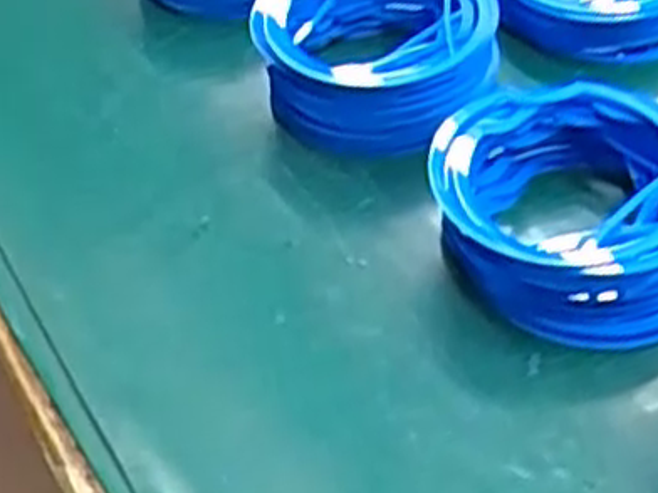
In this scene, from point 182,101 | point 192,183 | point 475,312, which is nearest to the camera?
point 475,312

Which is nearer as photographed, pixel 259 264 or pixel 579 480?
pixel 579 480

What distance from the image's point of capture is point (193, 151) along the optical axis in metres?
0.484

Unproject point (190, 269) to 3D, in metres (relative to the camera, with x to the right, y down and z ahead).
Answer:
(-0.052, 0.008, 0.432)

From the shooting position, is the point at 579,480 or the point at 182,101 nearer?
the point at 579,480

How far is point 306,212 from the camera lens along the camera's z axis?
445 millimetres

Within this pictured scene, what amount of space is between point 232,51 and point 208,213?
0.114 metres

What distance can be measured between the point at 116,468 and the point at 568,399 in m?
0.151

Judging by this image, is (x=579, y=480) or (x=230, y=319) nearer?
(x=579, y=480)

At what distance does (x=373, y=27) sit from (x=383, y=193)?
0.109m

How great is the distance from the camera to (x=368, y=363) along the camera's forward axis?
396 millimetres

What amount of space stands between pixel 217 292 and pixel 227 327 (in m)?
0.018

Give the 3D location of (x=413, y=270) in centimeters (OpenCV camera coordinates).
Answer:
(3.1, 0.9, 42.4)

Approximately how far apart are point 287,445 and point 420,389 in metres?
0.048

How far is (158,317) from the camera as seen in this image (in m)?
0.419

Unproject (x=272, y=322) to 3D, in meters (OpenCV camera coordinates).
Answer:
(-0.020, 0.027, 0.407)

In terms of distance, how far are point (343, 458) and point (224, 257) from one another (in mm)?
100

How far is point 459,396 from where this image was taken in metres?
0.384

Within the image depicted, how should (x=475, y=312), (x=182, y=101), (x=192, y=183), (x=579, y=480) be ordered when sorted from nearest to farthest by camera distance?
(x=579, y=480)
(x=475, y=312)
(x=192, y=183)
(x=182, y=101)

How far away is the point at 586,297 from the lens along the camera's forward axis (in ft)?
1.282

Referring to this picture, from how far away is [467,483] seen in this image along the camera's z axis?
36.2 centimetres

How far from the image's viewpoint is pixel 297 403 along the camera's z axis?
38.6cm

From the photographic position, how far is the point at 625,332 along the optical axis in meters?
0.397
